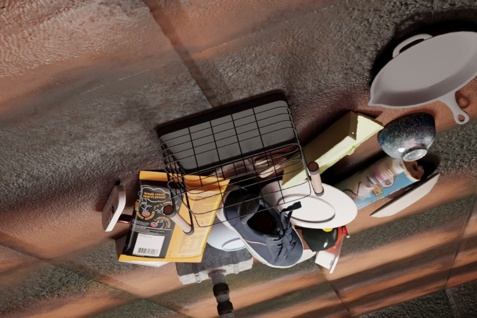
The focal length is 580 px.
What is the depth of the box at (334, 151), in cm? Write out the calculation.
Edge pixels: (281, 185), (369, 117)
True size ≈ 20.2 cm
Size in the image = √((369 − 281)² + (185 − 117)²) = 111 px
Depth = focal length × true size ÷ size in the image = 580 × 20.2 ÷ 111 = 105.5 cm
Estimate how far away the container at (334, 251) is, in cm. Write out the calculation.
Edge pixels: (343, 225), (324, 268)
True size ≈ 11.8 cm
Size in the image = √((343 − 324)² + (268 − 225)²) = 47 px
Depth = focal length × true size ÷ size in the image = 580 × 11.8 ÷ 47 = 145.6 cm
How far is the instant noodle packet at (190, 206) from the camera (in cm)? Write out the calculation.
Edge pixels: (119, 260), (229, 180)
True size ≈ 25.4 cm
Size in the image = √((229 − 119)² + (260 − 180)²) = 136 px
Depth = focal length × true size ÷ size in the image = 580 × 25.4 ÷ 136 = 108.3 cm
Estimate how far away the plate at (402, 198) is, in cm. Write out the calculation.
Edge pixels: (374, 217), (440, 173)
True size ≈ 18.4 cm
Size in the image = √((440 − 374)² + (217 − 173)²) = 79 px
Depth = focal length × true size ÷ size in the image = 580 × 18.4 ÷ 79 = 135.1 cm
